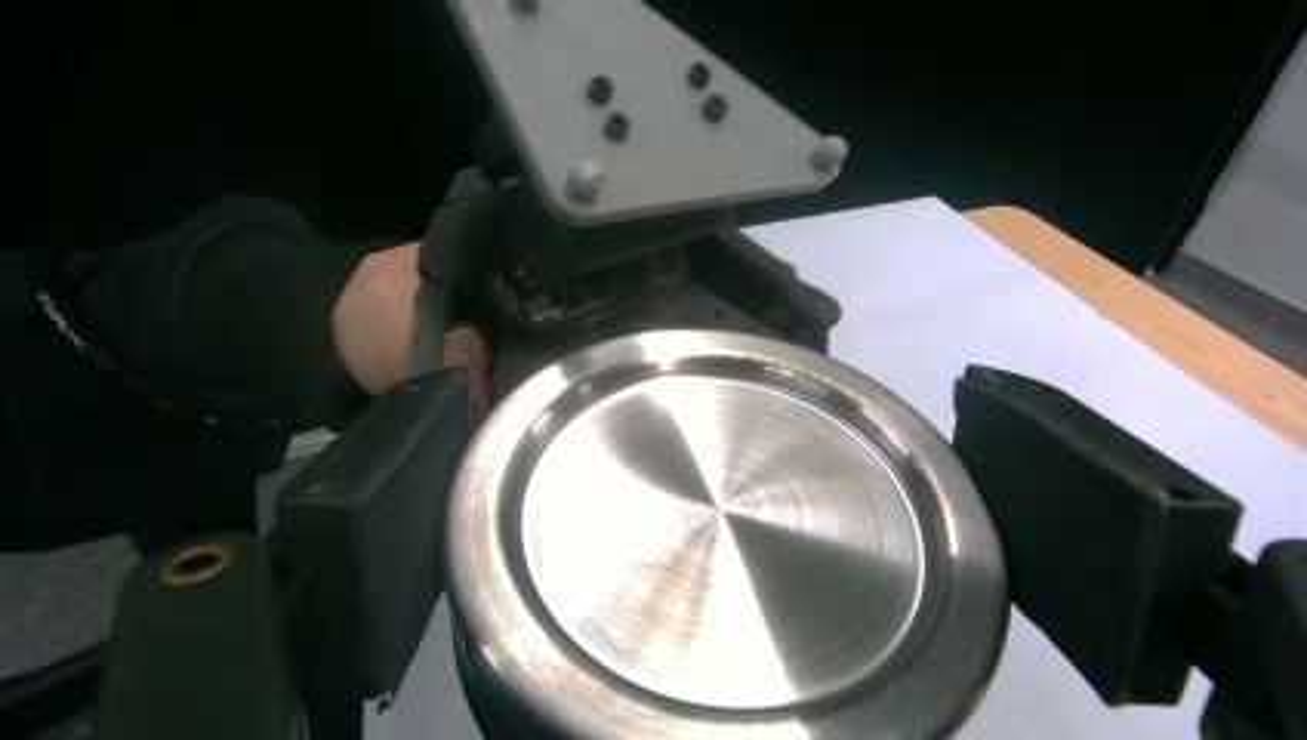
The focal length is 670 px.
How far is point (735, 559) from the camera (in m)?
0.077
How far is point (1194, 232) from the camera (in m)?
1.744
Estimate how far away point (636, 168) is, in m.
0.113
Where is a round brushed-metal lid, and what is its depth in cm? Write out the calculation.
Location: (729, 562)
Endpoints: (448, 533), (991, 533)
Apparent size = 991 - 448 = 543 px
Actual size ~ 6.4 cm
Distance from the camera = focal length * actual size / apparent size = 670 * 6.4 / 543 = 7.9 cm
